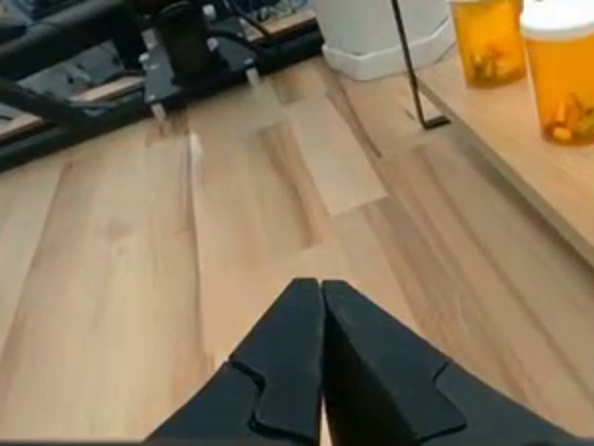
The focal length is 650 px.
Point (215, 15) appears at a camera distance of 72.7 centimeters.
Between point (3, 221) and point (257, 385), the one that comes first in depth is point (257, 385).
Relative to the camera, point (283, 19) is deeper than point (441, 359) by 71.5 centimeters.
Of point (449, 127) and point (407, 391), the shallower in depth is point (407, 391).
